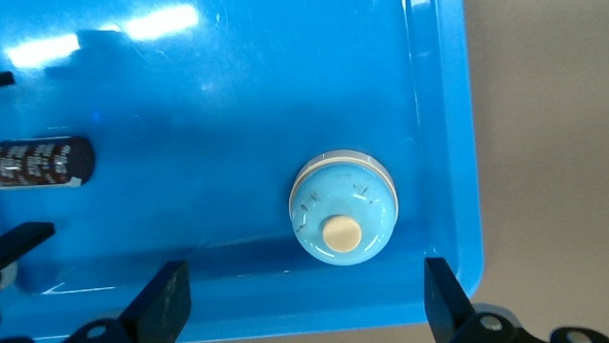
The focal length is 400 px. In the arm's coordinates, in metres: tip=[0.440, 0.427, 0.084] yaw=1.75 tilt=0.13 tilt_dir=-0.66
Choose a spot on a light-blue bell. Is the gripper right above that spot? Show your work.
Light-blue bell: at (343, 207)
Where the gripper would land: (319, 217)
Error right in the image ~ 0.012 m
Error up in the image ~ 0.006 m
Image right, in the arm's axes = (cos(yaw), sin(yaw)) = (cos(1.75), sin(1.75)) = (-0.178, 0.984)
Image up, in the arm's axes = (-sin(yaw), cos(yaw)) = (-0.984, -0.178)
Move = error right * image right + error up * image up = 0.012 * (-0.178, 0.984) + 0.006 * (-0.984, -0.178) = (-0.008, 0.011) m
Goal = tip + move = (0.440, 0.427) + (-0.008, 0.011) = (0.432, 0.438) m
Length of the move = sqrt((-0.008)**2 + 0.011**2) = 0.014 m
Lined up (within 0.02 m)? 0.014 < 0.02, so yes
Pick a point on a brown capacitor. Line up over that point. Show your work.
Brown capacitor: at (46, 161)
Where the gripper would land: (319, 217)
Error right in the image ~ -0.151 m
Error up in the image ~ 0.027 m
Image right, in the arm's axes = (cos(yaw), sin(yaw)) = (cos(1.75), sin(1.75)) = (-0.178, 0.984)
Image up, in the arm's axes = (-sin(yaw), cos(yaw)) = (-0.984, -0.178)
Move = error right * image right + error up * image up = -0.151 * (-0.178, 0.984) + 0.027 * (-0.984, -0.178) = (0.000, -0.153) m
Goal = tip + move = (0.440, 0.427) + (0.000, -0.153) = (0.440, 0.274) m
Length of the move = sqrt(0.000**2 + (-0.153)**2) = 0.153 m
Already lined up (within 0.02 m)? 0.153 >= 0.02, so no
